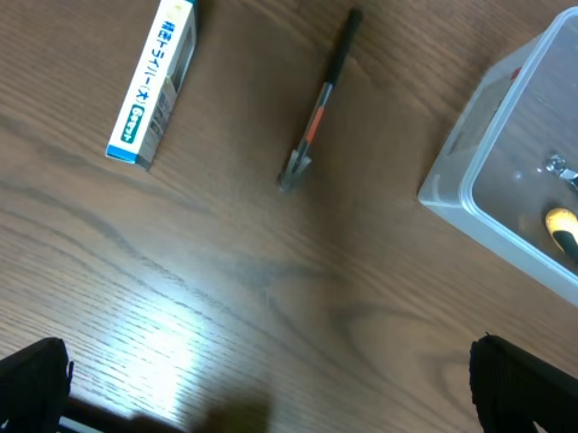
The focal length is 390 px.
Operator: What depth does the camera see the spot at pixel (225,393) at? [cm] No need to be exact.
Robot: Approximately 36 centimeters.
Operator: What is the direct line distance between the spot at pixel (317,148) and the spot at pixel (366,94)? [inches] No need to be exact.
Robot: They're about 3 inches apart.
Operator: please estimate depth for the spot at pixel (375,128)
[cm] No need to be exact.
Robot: Estimated at 38 centimeters.
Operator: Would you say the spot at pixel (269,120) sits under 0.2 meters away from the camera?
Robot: No
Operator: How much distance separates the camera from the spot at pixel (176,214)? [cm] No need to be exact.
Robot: The camera is 35 centimeters from the spot at pixel (176,214).
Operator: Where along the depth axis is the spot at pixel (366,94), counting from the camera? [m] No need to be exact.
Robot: I'd estimate 0.38 meters.
